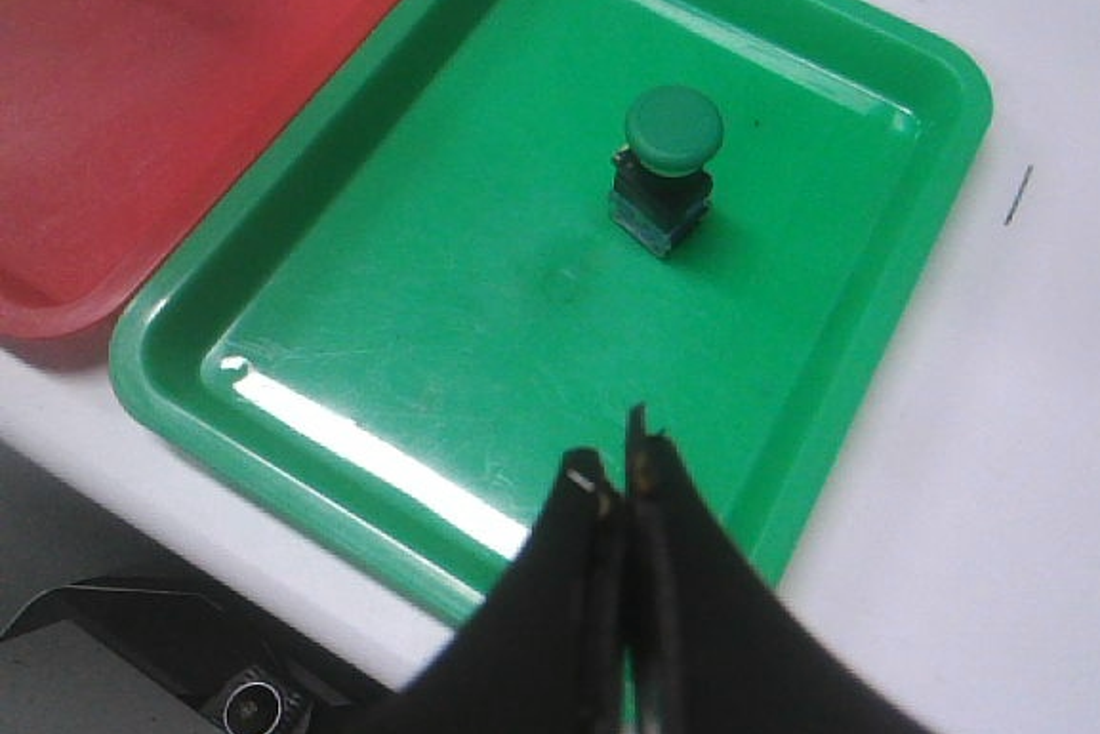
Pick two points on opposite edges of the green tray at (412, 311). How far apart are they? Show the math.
Real span ≈ 25.8 cm
Opposite edges: (280, 138), (857, 404)
Span in the image = √((857 − 280)² + (404 − 138)²) = 635 px
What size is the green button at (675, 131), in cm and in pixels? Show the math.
Real span ≈ 3.7 cm
Opposite edges: (626, 131), (723, 131)
Span in the image = 723 − 626 = 97 px
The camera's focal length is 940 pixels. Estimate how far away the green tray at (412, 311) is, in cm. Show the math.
Distance = focal length × real span / span in the image = 940 × 25.8 / 635 = 38.2 cm
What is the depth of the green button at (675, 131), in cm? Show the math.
Distance = focal length × real span / span in the image = 940 × 3.7 / 97 = 35.9 cm
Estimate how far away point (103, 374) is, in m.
0.370
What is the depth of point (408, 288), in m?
0.397
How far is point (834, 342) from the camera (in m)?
0.384
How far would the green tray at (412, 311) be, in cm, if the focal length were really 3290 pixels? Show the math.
Distance = focal length × real span / span in the image = 3290 × 25.8 / 635 = 133.7 cm
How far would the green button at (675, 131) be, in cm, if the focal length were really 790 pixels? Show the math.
Distance = focal length × real span / span in the image = 790 × 3.7 / 97 = 30.1 cm
